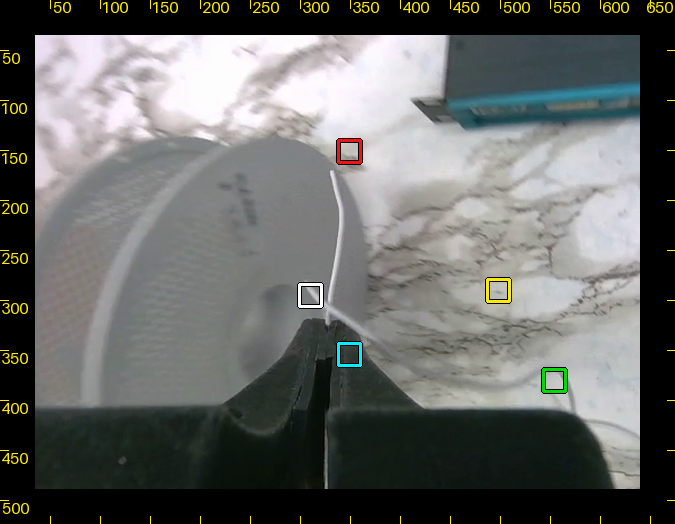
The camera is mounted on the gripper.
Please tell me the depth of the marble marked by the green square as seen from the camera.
10.0 inches
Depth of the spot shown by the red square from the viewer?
12.9 inches
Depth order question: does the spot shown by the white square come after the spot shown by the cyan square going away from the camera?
yes
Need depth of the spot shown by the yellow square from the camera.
10.7 inches
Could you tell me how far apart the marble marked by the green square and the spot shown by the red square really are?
8.1 inches
